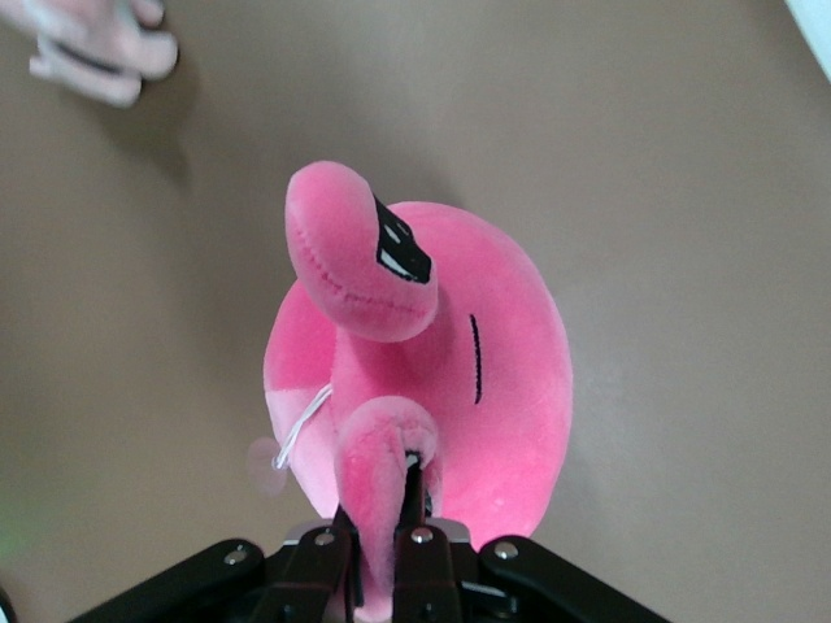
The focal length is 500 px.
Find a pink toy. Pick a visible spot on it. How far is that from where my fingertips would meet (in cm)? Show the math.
Where the fingertips would meet: at (385, 496), depth ≈ 16.4 cm
Pink toy: at (417, 312), depth ≈ 15.4 cm
Forward = object depth - fingertip depth = 15.4 - 16.4 = -1.0 cm
Right of the fingertips ≈ 1.0 cm
Down from the fingertips ≈ -6.0 cm
Total distance = sqrt(forward^2 + right^2 + down^2) = sqrt((-1.0)^2 + 1.0^2 + (-6.0)^2) = 6.2 cm
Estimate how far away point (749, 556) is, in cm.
43.6
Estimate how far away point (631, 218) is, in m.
0.450
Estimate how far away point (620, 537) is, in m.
0.453
